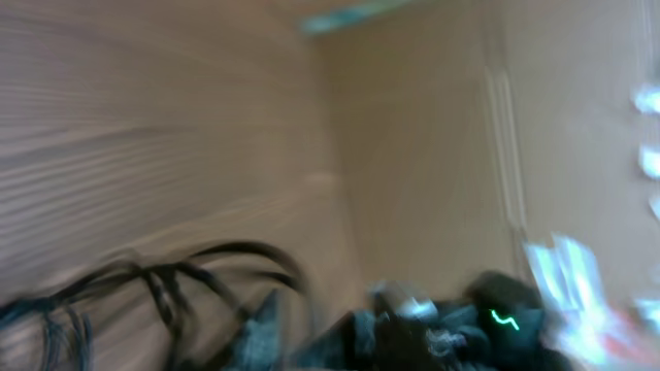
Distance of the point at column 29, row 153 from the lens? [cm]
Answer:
I'd estimate 27.2cm.
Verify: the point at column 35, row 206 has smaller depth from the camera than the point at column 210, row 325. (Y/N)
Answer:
Y
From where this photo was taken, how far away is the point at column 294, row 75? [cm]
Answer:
Its depth is about 78.3cm.
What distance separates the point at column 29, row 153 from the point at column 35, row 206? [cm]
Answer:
The distance is about 4.4cm.
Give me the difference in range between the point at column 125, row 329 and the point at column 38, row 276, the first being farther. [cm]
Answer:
It's 5.8cm deeper.
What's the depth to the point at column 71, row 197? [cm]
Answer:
About 29.5cm.
